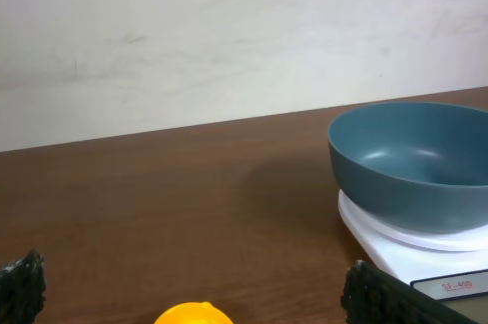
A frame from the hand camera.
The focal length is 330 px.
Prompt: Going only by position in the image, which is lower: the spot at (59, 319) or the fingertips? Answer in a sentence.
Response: The spot at (59, 319) is lower in the image.

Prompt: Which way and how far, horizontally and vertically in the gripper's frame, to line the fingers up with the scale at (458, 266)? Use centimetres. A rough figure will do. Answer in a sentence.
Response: The sideways and vertical offset from the gripper's axis to the scale at (458, 266) is 21 cm to the right and 12 cm down.

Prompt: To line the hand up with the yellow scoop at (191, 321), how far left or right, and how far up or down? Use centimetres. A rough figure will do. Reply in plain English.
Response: Needs 1 cm to the left and 14 cm down to point at the yellow scoop at (191, 321).

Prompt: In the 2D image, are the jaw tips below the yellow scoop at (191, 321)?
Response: No.

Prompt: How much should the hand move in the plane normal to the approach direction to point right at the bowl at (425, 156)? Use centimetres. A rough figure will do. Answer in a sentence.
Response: In the gripper's frame, pointing the fingers straight at the bowl at (425, 156) calls for a shift of 25 cm to the right and 8 cm down.

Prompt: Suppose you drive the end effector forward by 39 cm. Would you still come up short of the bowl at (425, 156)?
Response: No

